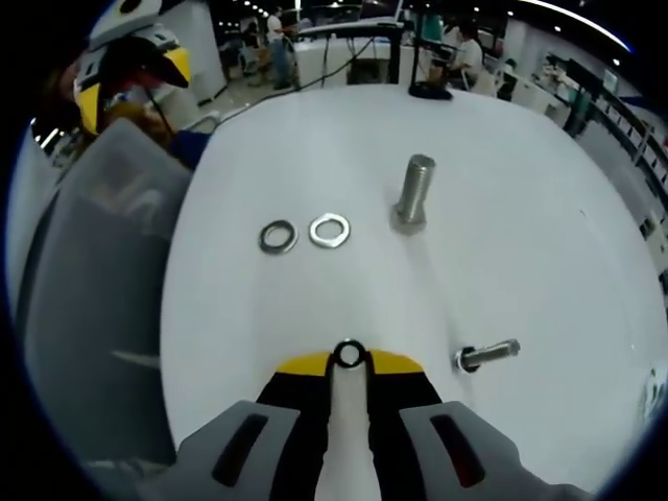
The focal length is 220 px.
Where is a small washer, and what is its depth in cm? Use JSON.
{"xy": [324, 242], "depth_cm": 17.6}
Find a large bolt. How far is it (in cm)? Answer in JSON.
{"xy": [407, 219], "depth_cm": 17.2}
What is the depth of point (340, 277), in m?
0.161
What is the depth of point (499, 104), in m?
0.405
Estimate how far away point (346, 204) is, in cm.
19.9
